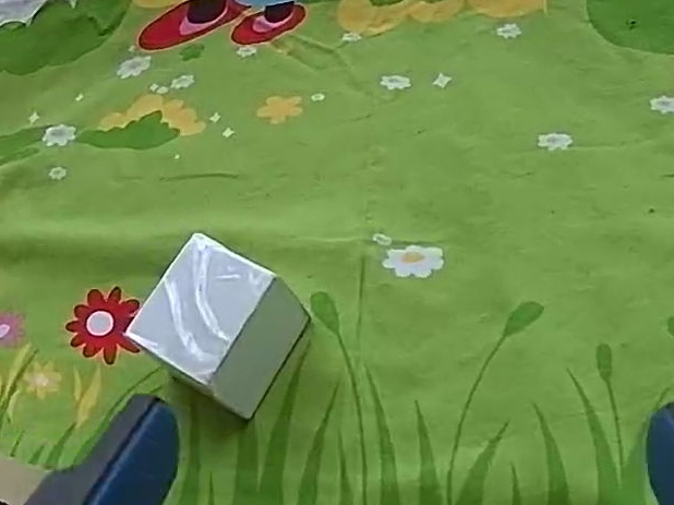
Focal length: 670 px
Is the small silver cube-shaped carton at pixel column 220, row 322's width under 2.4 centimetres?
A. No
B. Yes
A. No

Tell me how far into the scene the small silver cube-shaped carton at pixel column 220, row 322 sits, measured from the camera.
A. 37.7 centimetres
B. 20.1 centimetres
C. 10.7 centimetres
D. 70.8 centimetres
B. 20.1 centimetres

